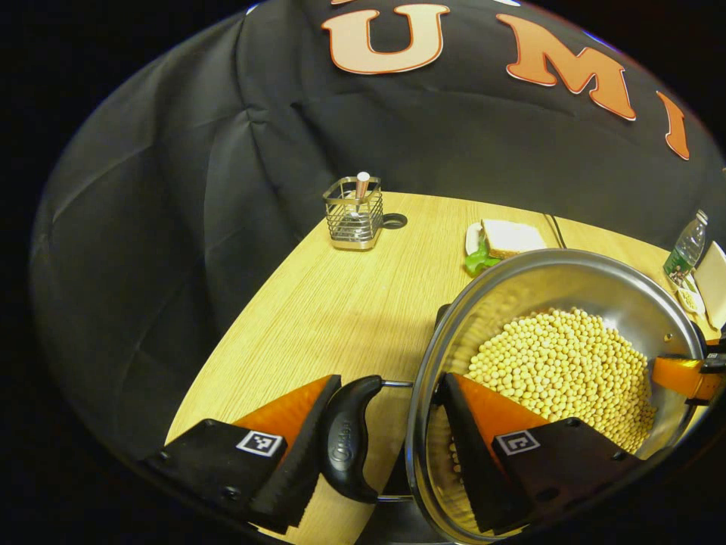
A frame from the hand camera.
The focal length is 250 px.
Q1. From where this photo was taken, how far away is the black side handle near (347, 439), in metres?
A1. 0.084 m

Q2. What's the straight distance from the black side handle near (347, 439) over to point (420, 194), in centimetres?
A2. 61.2 cm

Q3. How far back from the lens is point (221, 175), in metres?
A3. 0.621 m

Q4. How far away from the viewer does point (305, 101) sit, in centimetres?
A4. 46.6 cm

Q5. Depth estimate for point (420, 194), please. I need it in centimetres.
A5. 58.5 cm

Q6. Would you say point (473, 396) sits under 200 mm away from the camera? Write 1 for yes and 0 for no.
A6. 1

